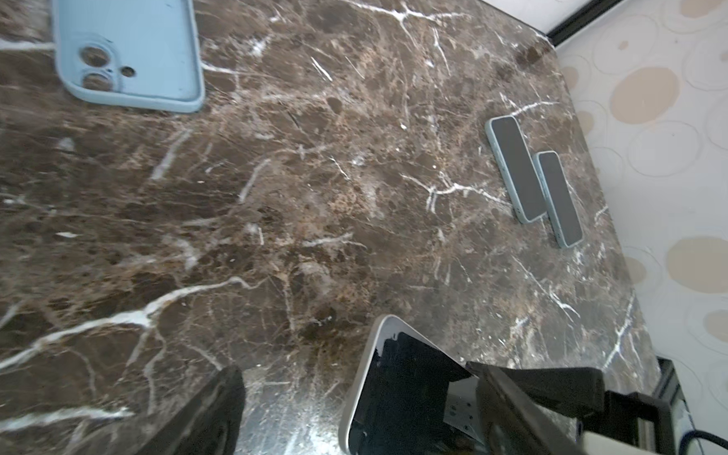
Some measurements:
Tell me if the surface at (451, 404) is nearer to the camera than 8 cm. No.
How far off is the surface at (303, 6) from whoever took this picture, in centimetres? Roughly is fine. 27 cm.
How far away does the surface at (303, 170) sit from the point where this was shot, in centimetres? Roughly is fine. 24 cm.
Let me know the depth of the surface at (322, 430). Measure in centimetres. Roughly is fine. 20 cm.
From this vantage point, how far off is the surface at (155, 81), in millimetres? 187 mm.
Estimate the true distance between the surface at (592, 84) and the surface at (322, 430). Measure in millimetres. 846 mm.
